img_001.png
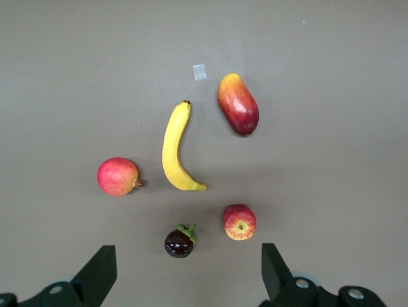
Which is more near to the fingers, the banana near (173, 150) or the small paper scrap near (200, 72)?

The banana — that one's closer.

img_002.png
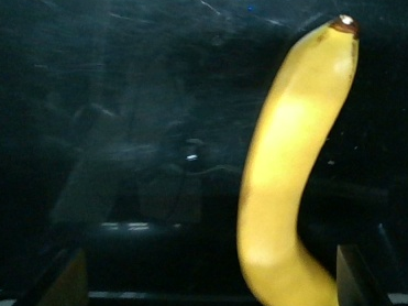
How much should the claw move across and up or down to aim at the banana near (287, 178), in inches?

Translate 1.4 inches to the right and 0.5 inches up.

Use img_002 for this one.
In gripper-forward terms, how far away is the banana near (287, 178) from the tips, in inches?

Close to 2.3 inches.

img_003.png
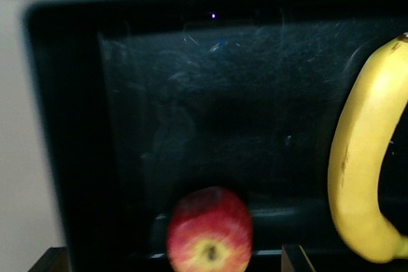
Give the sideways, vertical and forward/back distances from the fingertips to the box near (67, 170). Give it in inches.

I'd say 3.0 inches to the left, 0.8 inches up and 2.8 inches forward.

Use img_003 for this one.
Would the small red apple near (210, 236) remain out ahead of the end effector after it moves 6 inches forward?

Nope

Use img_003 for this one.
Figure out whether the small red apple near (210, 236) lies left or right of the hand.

Hmm, right.

